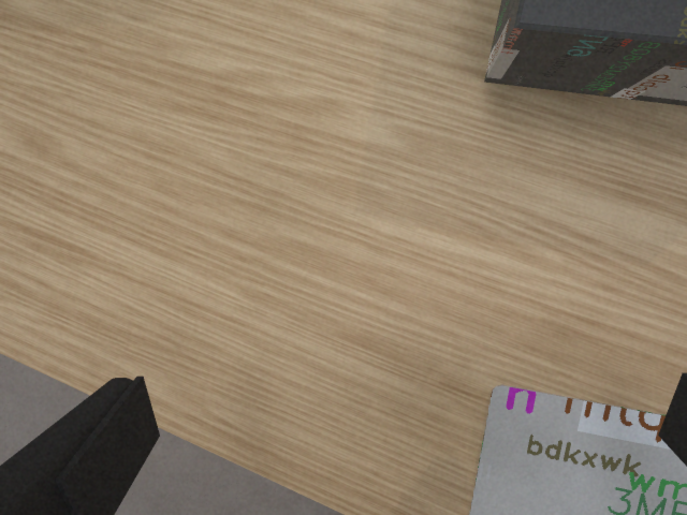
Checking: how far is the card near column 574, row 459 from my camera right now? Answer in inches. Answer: 5
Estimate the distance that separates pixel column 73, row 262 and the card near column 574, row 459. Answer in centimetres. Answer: 18
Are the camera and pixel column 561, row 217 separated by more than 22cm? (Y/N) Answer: N
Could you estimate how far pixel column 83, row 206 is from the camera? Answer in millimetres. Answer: 137
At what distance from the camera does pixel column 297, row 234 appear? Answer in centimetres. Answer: 12
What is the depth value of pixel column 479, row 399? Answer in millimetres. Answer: 120
